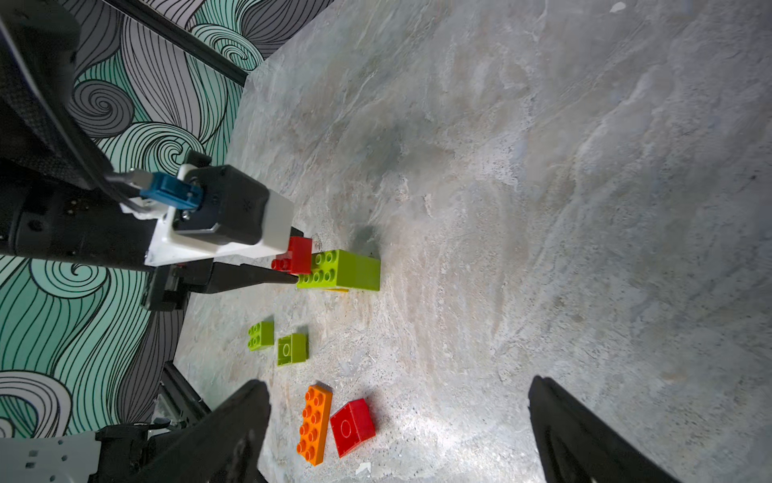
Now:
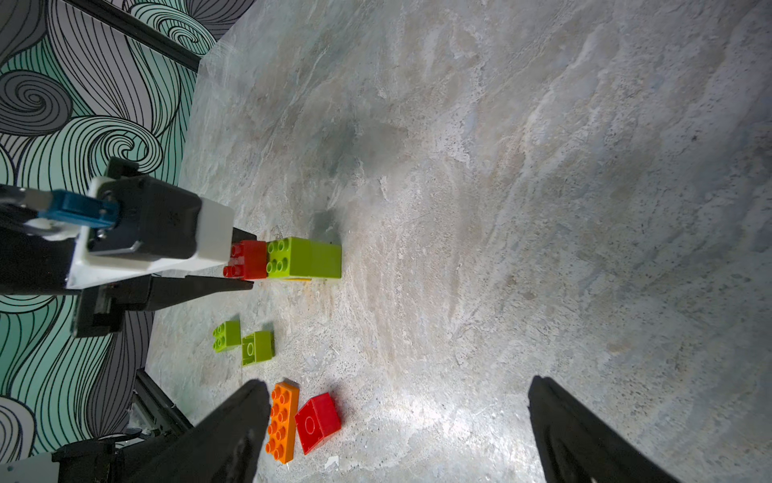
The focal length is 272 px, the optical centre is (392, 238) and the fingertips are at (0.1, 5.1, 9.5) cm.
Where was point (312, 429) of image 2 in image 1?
[348, 433]
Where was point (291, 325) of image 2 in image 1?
[326, 330]
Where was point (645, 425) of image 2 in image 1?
[701, 456]
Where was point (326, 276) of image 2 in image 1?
[364, 288]
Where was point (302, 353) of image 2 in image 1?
[337, 358]
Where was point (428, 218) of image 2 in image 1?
[473, 236]
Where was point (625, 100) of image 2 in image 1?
[681, 137]
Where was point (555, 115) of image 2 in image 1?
[607, 147]
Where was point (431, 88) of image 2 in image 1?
[479, 115]
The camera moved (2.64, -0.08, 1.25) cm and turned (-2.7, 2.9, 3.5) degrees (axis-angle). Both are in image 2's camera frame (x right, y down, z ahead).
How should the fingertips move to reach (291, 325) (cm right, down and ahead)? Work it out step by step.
In image 1: (326, 330)
Lens distortion: small
With the camera's turn undone = (326, 330) rotated by (2.7, -2.9, -3.5) degrees = (318, 321)
Disparity in x = 318 - 291 = 27 px
Pixels from centre = 318 - 392 = -74 px
Depth = (focal length * move right - pixels from centre * move ahead) / disparity = (272 * 2.64 - (-74) * 1.25) / 27 = (718.08 - (-92.5)) / 27 = 810.58 / 27 = 30.0 cm
Right of the camera ~ -11.3 cm
Down from the camera ~ 9.0 cm
Offset = (right, down, depth) - fingertips = (-11.3, 9.0, 30.0) - (0.1, 5.1, 9.5) = (-11.4, 3.9, 20.5) cm
Between the fingers? no
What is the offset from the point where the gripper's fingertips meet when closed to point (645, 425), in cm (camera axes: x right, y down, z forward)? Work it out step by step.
In image 1: (701, 456)
Lens distortion: small
With the camera's turn undone = (701, 456) rotated by (2.7, -2.9, -3.5) degrees = (673, 408)
Disparity in x = 673 - 645 = 28 px
Pixels from centre = 673 - 392 = 281 px
Depth = (focal length * move right - pixels from centre * move ahead) / disparity = (272 * 2.64 - 281 * 1.25) / 28 = (718.08 - 351.25) / 28 = 366.83 / 28 = 13.1 cm
Right of the camera ~ 12.2 cm
Down from the camera ~ 8.4 cm
Offset = (right, down, depth) - fingertips = (12.2, 8.4, 13.1) - (0.1, 5.1, 9.5) = (12.1, 3.3, 3.6) cm
Between the fingers? no
